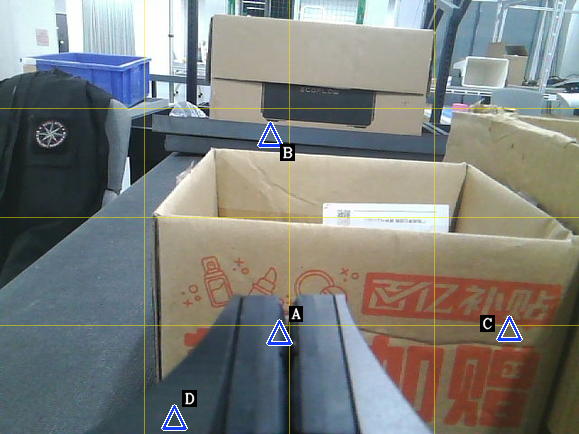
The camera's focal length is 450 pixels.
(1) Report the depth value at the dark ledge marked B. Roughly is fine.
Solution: The camera sees the dark ledge marked B at a depth of 0.97 meters.
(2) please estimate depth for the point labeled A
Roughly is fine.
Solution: From the viewpoint of this photo, the point labeled A is 0.09 meters away.
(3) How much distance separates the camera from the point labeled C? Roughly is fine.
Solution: The camera sees the point labeled C at a depth of 0.23 meters.
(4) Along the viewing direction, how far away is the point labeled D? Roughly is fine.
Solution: The camera sees the point labeled D at a depth of 0.06 meters.
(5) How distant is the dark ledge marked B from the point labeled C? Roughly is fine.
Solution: A string stretched from the point labeled C to the dark ledge marked B would measure 0.78 meters.
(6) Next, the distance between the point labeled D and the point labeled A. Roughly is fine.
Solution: The point labeled D and the point labeled A are 0.03 meters apart.
